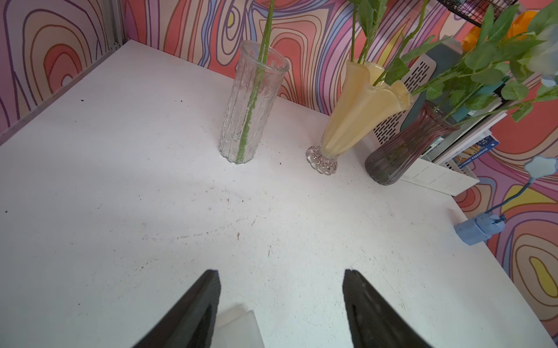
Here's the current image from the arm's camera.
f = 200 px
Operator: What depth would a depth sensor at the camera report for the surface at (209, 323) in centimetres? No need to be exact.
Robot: 8 cm.
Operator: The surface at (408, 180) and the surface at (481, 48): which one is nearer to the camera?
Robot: The surface at (481, 48).
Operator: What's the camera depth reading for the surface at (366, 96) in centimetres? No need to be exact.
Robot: 34 cm.
